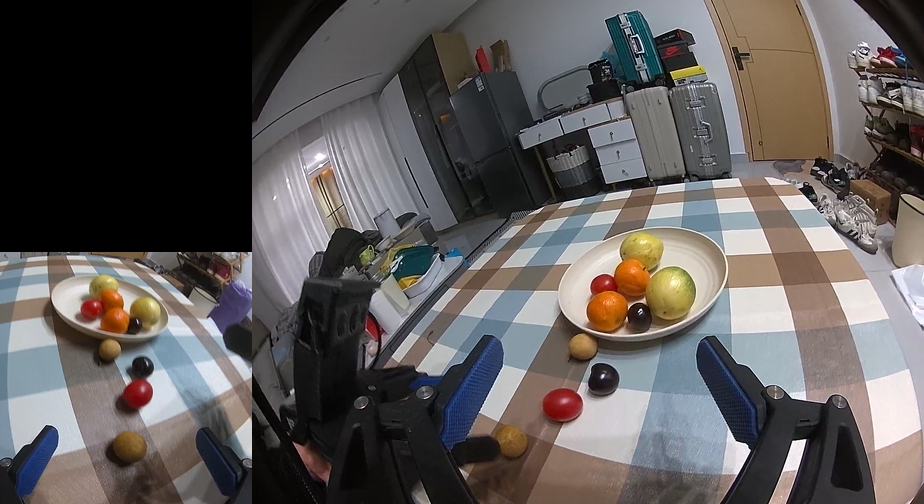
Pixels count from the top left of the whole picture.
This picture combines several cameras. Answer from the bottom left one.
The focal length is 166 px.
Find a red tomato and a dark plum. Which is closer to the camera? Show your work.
Red tomato: at (137, 393), depth ≈ 17.8 cm
Dark plum: at (143, 366), depth ≈ 21.3 cm
Compare the depths: 17.8 < 21.3
Closer to the camera: red tomato
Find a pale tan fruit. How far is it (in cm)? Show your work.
Position in the image: (109, 348)
Edges: (106, 339), (112, 362)
Apparent size = √((112 − 106)² + (362 − 339)²) = 24 px
Actual size ≈ 3.1 cm
Depth = focal length × actual size / apparent size = 166 × 3.1 / 24 = 21.4 cm
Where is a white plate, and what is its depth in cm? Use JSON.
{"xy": [67, 299], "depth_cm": 27.4}
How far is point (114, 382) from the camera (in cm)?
21.1
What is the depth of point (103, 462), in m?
0.150
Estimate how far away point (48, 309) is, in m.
0.255
